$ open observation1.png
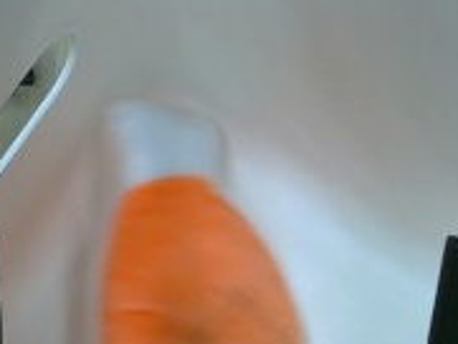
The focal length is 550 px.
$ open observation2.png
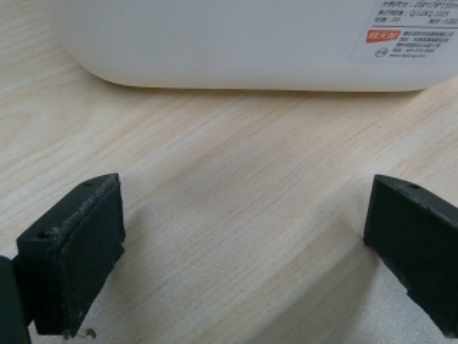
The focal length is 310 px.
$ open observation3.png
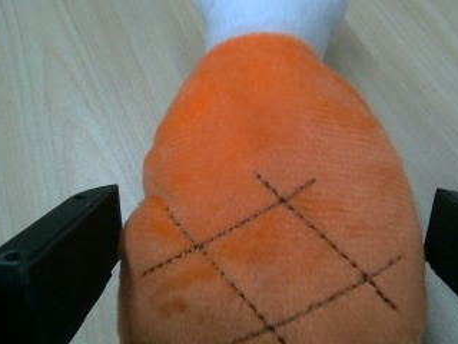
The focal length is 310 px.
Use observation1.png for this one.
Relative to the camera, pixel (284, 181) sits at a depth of two hundred fifty-five millimetres.
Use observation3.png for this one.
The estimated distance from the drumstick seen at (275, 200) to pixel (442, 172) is eighty-one millimetres.
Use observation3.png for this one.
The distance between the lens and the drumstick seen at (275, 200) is sixty-seven millimetres.
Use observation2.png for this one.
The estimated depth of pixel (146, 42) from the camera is one hundred twenty-eight millimetres.
